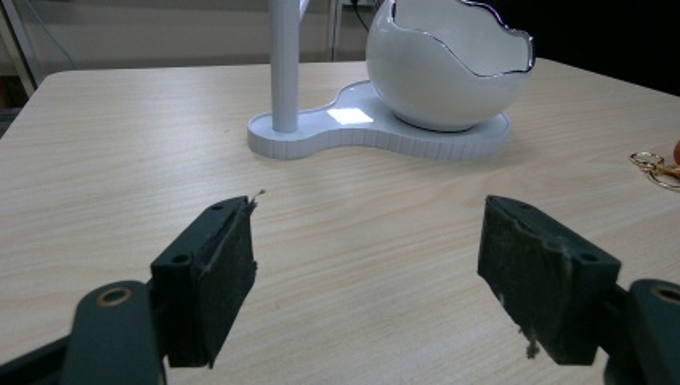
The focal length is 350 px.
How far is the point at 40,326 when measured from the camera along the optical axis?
5.33 inches

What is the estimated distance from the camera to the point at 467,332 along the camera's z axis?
15.2cm

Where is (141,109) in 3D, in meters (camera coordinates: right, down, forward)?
(-0.180, -0.076, 0.315)

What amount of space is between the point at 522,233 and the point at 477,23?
28.8 centimetres

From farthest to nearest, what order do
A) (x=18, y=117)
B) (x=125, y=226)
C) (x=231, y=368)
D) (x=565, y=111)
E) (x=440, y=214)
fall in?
1. (x=565, y=111)
2. (x=18, y=117)
3. (x=440, y=214)
4. (x=125, y=226)
5. (x=231, y=368)

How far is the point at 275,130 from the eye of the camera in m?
0.27

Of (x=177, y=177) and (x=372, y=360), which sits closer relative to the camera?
(x=372, y=360)

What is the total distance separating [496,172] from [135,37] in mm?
1482

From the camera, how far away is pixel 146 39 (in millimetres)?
1328

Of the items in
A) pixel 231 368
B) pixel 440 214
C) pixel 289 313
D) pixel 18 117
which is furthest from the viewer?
pixel 18 117

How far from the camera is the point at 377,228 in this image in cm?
20.7

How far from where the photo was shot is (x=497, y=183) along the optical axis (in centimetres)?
26.6

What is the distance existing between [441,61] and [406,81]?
1.16 inches

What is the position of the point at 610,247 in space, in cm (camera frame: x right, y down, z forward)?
(16.7, 3.4, 21.2)

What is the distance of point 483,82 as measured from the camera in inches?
9.57

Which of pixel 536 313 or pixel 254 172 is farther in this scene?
pixel 254 172

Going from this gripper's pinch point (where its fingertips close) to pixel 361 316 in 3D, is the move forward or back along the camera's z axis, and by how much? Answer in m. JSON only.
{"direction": "forward", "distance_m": 0.041}

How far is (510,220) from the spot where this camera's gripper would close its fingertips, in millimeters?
43

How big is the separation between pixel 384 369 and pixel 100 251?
0.15 meters

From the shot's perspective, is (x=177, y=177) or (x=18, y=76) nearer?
(x=177, y=177)

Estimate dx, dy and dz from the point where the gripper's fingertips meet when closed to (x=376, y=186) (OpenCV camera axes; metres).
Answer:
(0.016, -0.012, 0.131)

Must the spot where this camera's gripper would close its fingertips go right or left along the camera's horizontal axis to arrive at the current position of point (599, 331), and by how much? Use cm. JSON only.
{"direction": "right", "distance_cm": 4.2}

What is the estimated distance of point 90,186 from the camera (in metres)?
0.21

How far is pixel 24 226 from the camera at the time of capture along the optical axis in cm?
18.0

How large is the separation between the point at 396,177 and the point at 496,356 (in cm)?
14.2

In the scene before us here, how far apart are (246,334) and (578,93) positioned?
1.804 feet

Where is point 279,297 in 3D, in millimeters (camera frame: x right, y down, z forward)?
(-27, 48, 159)
